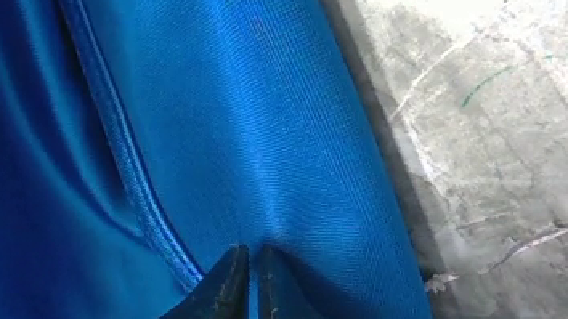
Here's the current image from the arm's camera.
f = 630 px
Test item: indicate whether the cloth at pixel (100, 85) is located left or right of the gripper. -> left
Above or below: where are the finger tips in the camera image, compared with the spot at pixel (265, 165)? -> below
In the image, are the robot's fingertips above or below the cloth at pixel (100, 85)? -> below
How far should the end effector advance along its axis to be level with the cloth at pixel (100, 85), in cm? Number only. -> 3.4
